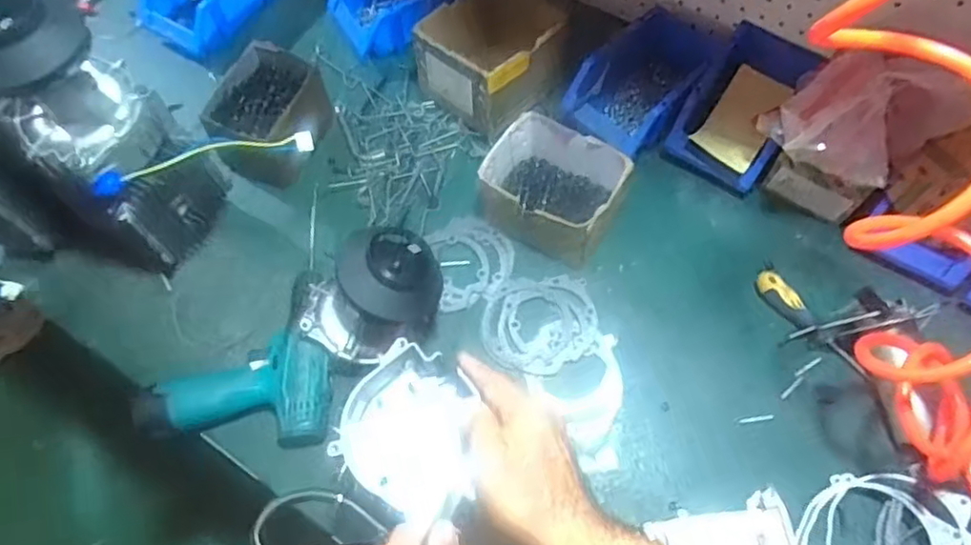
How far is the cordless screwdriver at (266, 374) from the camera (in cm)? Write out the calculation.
Opposite edges: (132, 416), (320, 277)
True size across the line of sight ~ 25.6 cm
Size in pixels = sqrt((320 - 132)**2 + (416 - 277)**2) = 234 px
Focal length ~ 670 px
Distance from the camera = focal length * true size / size in pixels = 670 * 25.6 / 234 = 73.3 cm
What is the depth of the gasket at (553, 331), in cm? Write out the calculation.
Opposite edges: (479, 325), (598, 325)
True size across the line of sight ~ 13.3 cm
Size in pixels = 598 - 479 = 119 px
Distance from the camera = focal length * true size / size in pixels = 670 * 13.3 / 119 = 74.9 cm
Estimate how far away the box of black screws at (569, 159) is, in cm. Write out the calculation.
Opposite edges: (484, 157), (611, 222)
True size across the line of sight ~ 16.5 cm
Size in pixels = sqrt((611 - 484)**2 + (222 - 157)**2) = 143 px
Distance from the camera = focal length * true size / size in pixels = 670 * 16.5 / 143 = 77.3 cm
